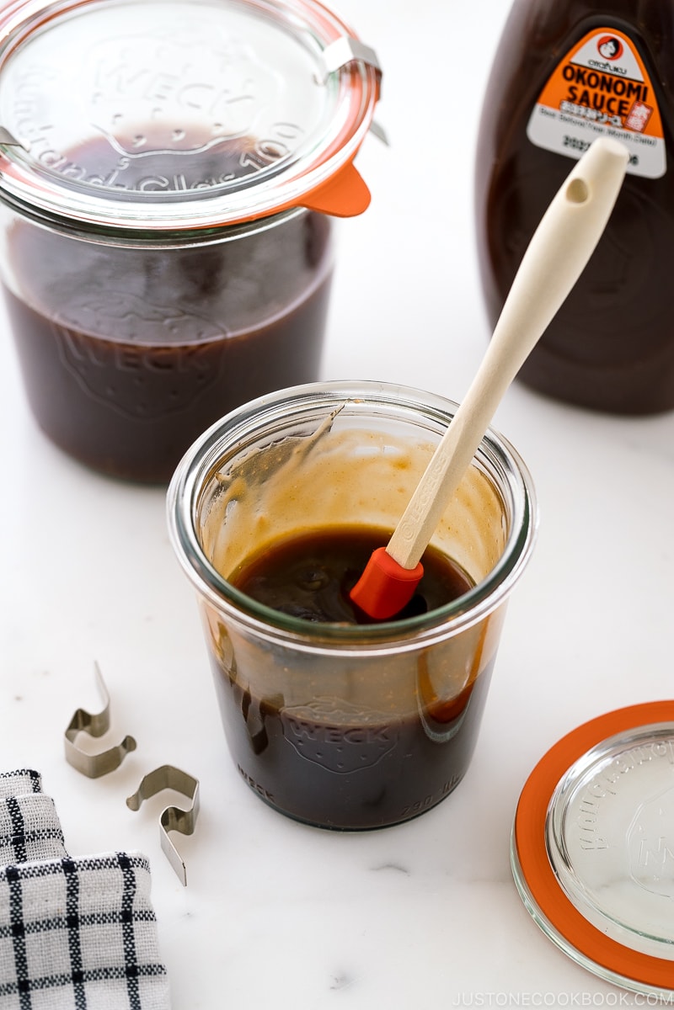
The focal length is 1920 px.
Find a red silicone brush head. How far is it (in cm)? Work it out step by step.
Pixel: (385, 586)
Endpoints: (363, 611), (419, 561)
Size in pixels = sqrt((419 - 363)^2 + (611 - 561)^2) = 75 px
Real size ≈ 1.9 cm
Distance from the camera = focal length * real size / size in pixels = 1920 * 1.9 / 75 = 48.6 cm
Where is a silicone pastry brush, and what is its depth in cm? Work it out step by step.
Pixel: (500, 368)
Endpoints: (371, 614), (613, 141)
Size in pixels = sqrt((613 - 371)^2 + (614 - 141)^2) = 531 px
Real size ≈ 11.8 cm
Distance from the camera = focal length * real size / size in pixels = 1920 * 11.8 / 531 = 42.7 cm
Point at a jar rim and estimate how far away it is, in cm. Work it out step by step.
Pixel: (330, 632)
Endpoints: (167, 505), (533, 541)
Size in pixels = sqrt((533 - 167)^2 + (541 - 505)^2) = 368 px
Real size ≈ 8.8 cm
Distance from the camera = focal length * real size / size in pixels = 1920 * 8.8 / 368 = 45.9 cm
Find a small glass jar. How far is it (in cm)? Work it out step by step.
Pixel: (346, 676)
Endpoints: (328, 385), (368, 827)
Size in pixels = sqrt((368 - 328)^2 + (827 - 385)^2) = 444 px
Real size ≈ 11.1 cm
Distance from the camera = focal length * real size / size in pixels = 1920 * 11.1 / 444 = 48.0 cm
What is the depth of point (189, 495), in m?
0.468
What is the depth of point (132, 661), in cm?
53.3
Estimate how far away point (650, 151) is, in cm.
54.2
